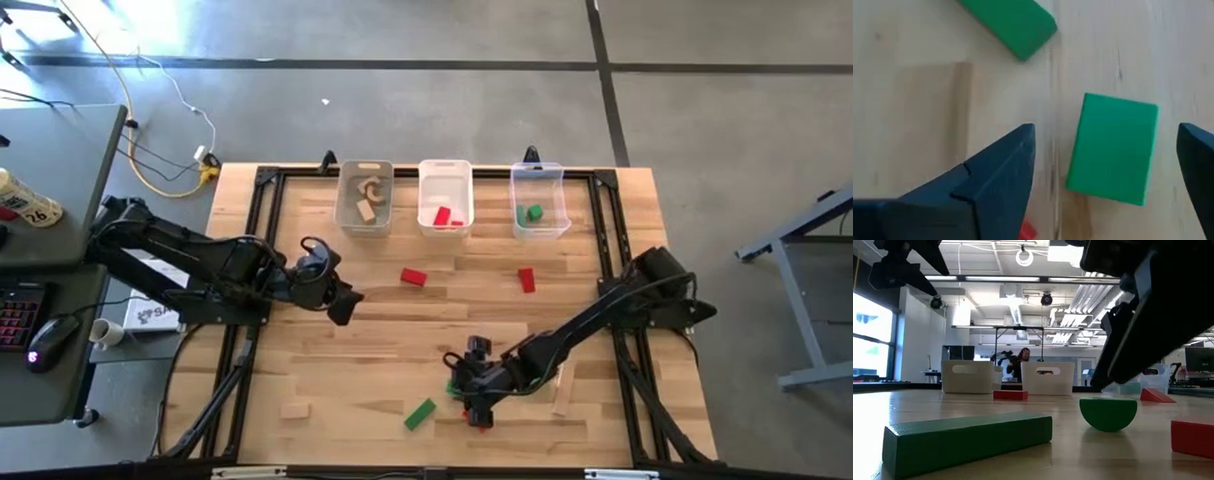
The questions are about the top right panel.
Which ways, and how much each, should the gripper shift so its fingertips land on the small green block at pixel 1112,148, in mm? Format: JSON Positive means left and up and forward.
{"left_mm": -2, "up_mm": -10, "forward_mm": 8}
